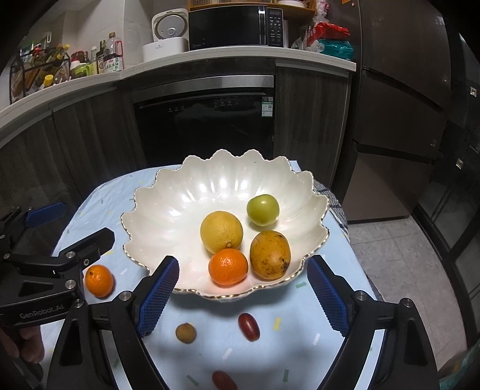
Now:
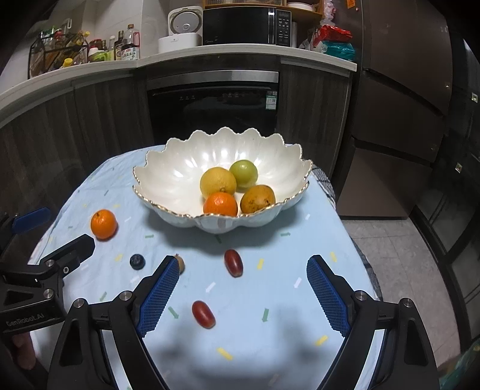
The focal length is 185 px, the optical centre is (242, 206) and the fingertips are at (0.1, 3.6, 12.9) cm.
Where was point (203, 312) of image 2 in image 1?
[223, 381]
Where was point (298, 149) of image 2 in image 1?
[309, 178]
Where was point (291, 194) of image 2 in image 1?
[307, 242]
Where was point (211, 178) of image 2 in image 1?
[214, 231]
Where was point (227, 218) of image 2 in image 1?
[240, 294]
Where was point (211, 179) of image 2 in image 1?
[214, 232]
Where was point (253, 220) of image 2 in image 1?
[269, 288]
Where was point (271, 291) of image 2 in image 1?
[290, 352]
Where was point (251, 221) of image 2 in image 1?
[267, 288]
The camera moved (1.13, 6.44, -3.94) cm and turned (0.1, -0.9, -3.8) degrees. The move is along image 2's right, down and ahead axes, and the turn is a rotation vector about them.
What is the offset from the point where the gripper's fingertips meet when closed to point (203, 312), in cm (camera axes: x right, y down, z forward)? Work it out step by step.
Match in image 1: (223, 381)
Lens distortion: too large to triangulate
Depth by eye ≈ 15.1 cm
Right of the camera ≈ -3.8 cm
Down from the camera ≈ 10.1 cm
From the fingertips = (right, down, depth) - fingertips = (-3.8, 10.1, 15.1) - (0.1, 3.6, 12.9) = (-3.9, 6.5, 2.2) cm
Would the fingertips close on that exact spot? no
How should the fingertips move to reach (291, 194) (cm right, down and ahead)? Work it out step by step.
Match in image 1: (307, 242)
Lens distortion: small
Corrected for the turn = (307, 242) rotated by (-0.1, 0.9, 3.8) degrees = (308, 247)
Shift in y = 247 - 194 = 53 px
Pixels from centre = 247 - 206 = 41 px
Depth = (focal length · move down - pixels from centre · move ahead) / shift = (185 · 6.44 - 41 · (-3.94)) / 53 = (1191.4 - (-161.54)) / 53 = 1352.94 / 53 = 25.5 cm
Right of the camera = (x - centre x) · depth / focal length = (291 - 242) · 25.5 / 185 = 6.8 cm
Down from the camera = (y - centre y) · depth / focal length = (194 - 206) · 25.5 / 185 = -1.7 cm
From the fingertips = (right, down, depth) - fingertips = (6.8, -1.7, 25.5) - (0.1, 3.6, 12.9) = (6.7, -5.3, 12.6) cm
Would the fingertips close on that exact spot? no
